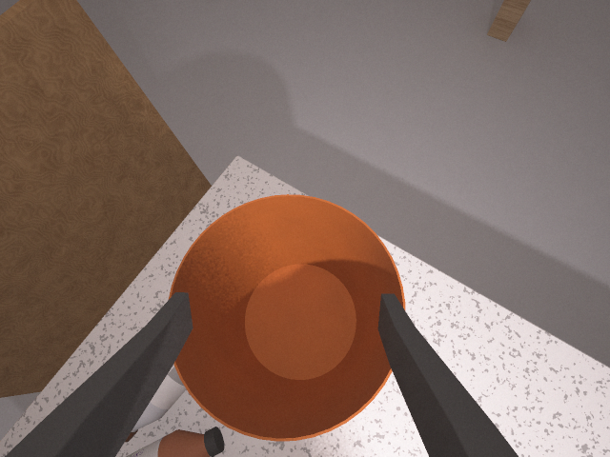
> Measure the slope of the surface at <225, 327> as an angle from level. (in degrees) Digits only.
78
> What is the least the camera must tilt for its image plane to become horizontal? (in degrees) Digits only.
21
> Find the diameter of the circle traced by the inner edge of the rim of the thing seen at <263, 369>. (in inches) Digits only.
9
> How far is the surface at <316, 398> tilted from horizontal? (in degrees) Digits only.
79
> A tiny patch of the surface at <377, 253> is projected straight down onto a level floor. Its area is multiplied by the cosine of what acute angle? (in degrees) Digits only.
86
